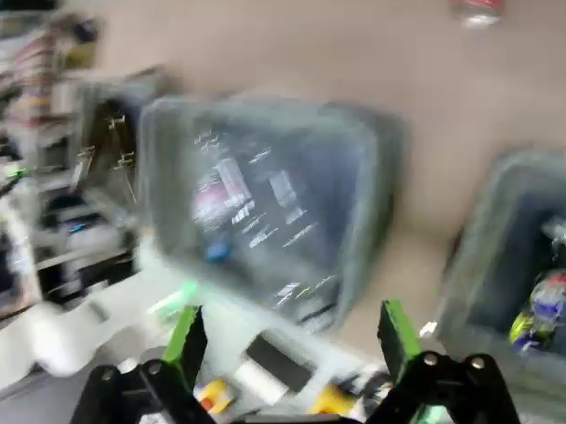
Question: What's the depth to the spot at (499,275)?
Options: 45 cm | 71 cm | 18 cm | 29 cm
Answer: 29 cm

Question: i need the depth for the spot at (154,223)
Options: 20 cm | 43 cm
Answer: 43 cm

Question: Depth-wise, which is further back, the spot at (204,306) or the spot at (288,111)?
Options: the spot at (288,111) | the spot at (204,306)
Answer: the spot at (204,306)

